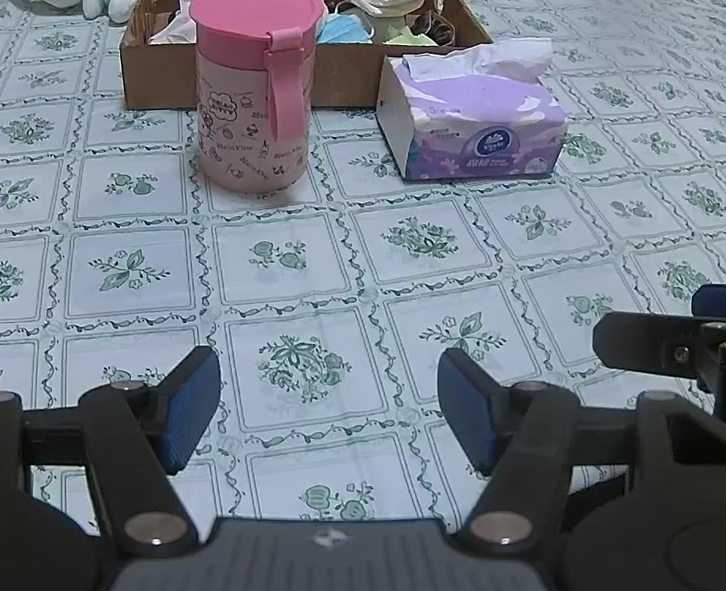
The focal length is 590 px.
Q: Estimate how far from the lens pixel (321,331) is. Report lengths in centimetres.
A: 36.4
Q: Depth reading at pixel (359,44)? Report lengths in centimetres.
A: 46.7
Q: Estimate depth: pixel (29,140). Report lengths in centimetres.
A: 43.6
